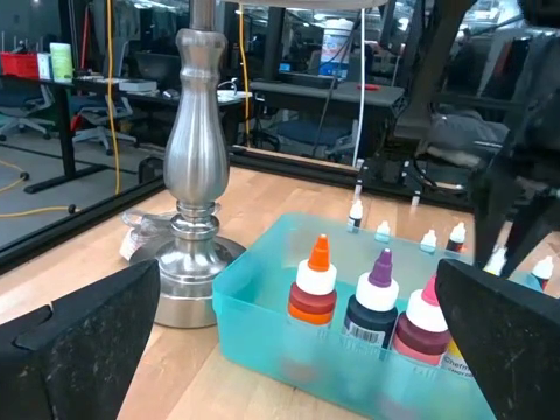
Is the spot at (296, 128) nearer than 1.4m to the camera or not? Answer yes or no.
No

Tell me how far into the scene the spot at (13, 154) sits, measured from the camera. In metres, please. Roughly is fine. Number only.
3.0

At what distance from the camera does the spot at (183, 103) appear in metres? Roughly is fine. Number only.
0.3

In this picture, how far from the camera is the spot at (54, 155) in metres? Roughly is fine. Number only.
3.1

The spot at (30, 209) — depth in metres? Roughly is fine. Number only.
2.2

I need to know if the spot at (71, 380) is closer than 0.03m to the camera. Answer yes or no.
No

